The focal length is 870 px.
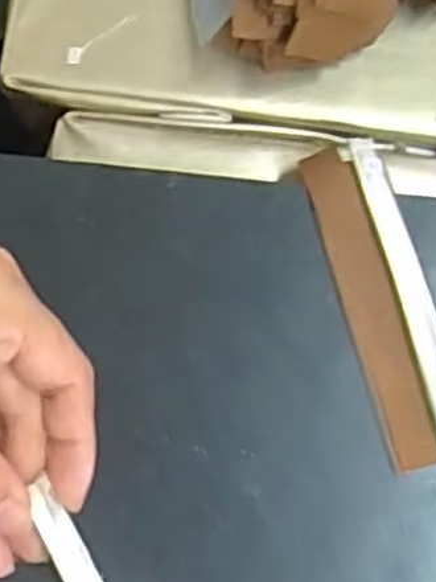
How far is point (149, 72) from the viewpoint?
0.35 meters

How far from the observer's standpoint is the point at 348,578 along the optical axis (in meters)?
0.30

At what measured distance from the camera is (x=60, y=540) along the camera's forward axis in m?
0.27

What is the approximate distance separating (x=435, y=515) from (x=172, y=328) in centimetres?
10.8

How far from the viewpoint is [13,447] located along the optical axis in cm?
27.1

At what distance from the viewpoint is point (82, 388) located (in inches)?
10.53

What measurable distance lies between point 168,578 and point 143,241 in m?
0.11

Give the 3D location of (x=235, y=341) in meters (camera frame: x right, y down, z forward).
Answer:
(0.006, 0.017, 0.313)

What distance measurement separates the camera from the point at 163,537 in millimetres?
298

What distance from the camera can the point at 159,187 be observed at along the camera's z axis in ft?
1.06

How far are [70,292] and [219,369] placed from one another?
2.33 inches

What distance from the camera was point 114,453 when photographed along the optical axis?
11.84 inches

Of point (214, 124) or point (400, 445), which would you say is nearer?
point (400, 445)

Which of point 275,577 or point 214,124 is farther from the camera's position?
point 214,124

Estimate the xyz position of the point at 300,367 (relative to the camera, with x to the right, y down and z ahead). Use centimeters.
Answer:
(2.9, 2.6, 31.3)

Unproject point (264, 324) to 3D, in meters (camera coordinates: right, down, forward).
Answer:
(0.016, 0.011, 0.314)

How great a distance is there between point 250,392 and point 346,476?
0.140ft

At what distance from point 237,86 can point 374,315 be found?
0.360 ft

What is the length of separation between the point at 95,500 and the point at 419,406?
0.12m

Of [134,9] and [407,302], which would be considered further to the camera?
[134,9]

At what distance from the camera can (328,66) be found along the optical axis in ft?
1.17
